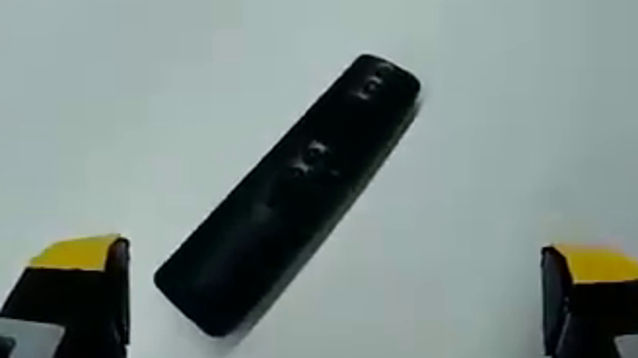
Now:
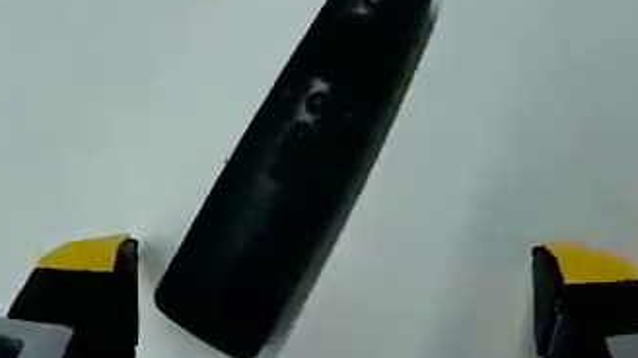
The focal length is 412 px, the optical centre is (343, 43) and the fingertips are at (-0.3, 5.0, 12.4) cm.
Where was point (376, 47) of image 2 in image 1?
[368, 121]
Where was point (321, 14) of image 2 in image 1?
[328, 91]
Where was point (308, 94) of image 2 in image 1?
[306, 149]
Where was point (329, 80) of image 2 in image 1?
[325, 143]
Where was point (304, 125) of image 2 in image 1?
[299, 171]
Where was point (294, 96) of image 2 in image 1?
[294, 151]
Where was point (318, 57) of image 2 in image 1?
[319, 124]
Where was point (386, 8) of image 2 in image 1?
[380, 95]
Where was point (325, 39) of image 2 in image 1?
[328, 112]
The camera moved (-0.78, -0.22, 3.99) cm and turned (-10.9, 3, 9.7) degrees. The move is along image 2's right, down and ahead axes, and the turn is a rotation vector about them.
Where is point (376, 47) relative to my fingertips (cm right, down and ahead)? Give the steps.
In image 1: (368, 121)
Lens distortion: small
Without the rotation = (368, 121) rotated by (10.9, -3, -9.7) degrees = (352, 39)
Disparity in x = 352 - 376 = -24 px
Pixels from centre = 352 - 343 = 9 px
Depth = (focal length * move right - pixels from centre * move ahead) / disparity = (412 * (-0.78) - 9 * 3.99) / (-24) = (-321.36 - 35.91) / (-24) = -357.27 / (-24) = 14.9 cm
Right of the camera = (x - centre x) * depth / focal length = (376 - 343) * 14.9 / 412 = 1.2 cm
Down from the camera = (y - centre y) * depth / focal length = (47 - 43) * 14.9 / 412 = 0.1 cm
Offset = (right, down, depth) - fingertips = (1.2, 0.1, 14.9) - (-0.3, 5.0, 12.4) = (1.5, -4.9, 2.5) cm
Would the fingertips close on that exact spot? no
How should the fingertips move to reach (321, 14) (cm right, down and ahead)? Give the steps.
In image 1: (328, 91)
Lens distortion: too large to triangulate
Depth by eye ≈ 15.8 cm
Right of the camera = (x - centre x) * depth / focal length = (321 - 343) * 15.8 / 412 = -0.8 cm
Down from the camera = (y - centre y) * depth / focal length = (14 - 43) * 15.8 / 412 = -1.1 cm
Offset = (right, down, depth) - fingertips = (-0.8, -1.1, 15.8) - (-0.3, 5.0, 12.4) = (-0.5, -6.1, 3.4) cm
Would the fingertips close on that exact spot? no
